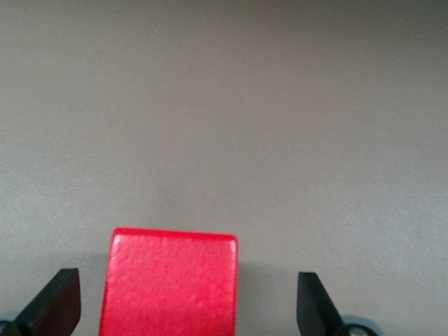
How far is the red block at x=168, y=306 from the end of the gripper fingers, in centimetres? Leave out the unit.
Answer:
2.5
